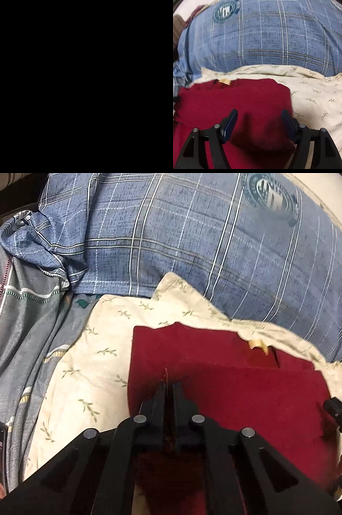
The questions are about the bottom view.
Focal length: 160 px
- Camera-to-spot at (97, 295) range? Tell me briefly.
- That's 278 millimetres.
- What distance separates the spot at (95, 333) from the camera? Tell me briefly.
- Around 203 millimetres.
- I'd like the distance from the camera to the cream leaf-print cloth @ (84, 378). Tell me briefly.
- Approximately 146 millimetres.
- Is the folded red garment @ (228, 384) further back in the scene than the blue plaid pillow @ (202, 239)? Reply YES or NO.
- NO
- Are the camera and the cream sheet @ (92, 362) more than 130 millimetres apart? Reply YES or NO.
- YES
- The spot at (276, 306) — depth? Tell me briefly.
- Estimated at 283 millimetres.
